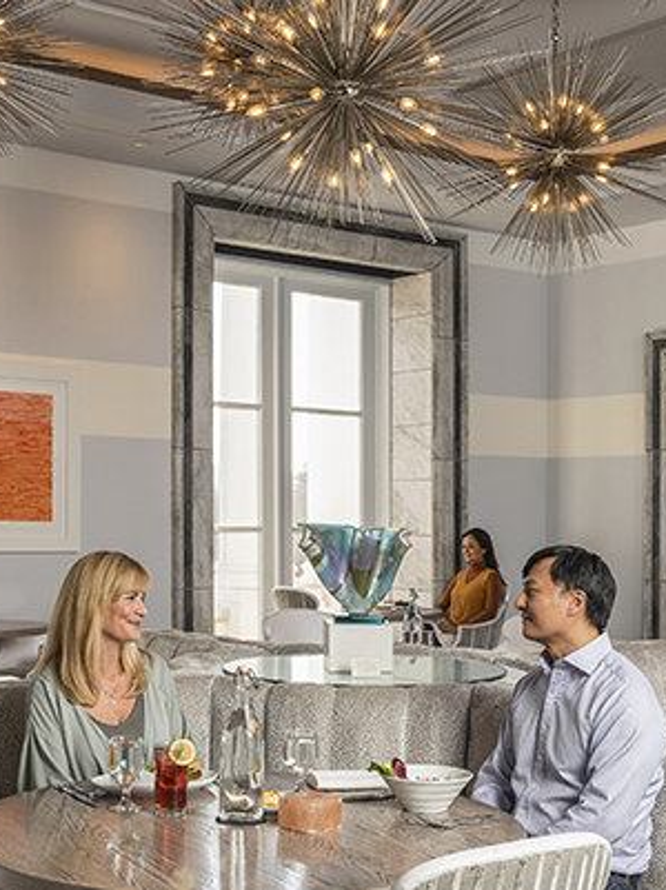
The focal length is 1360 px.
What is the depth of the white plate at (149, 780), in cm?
313.5
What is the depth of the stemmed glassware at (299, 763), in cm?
301.4
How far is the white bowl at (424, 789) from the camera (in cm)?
299.2
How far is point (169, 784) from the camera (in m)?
3.031
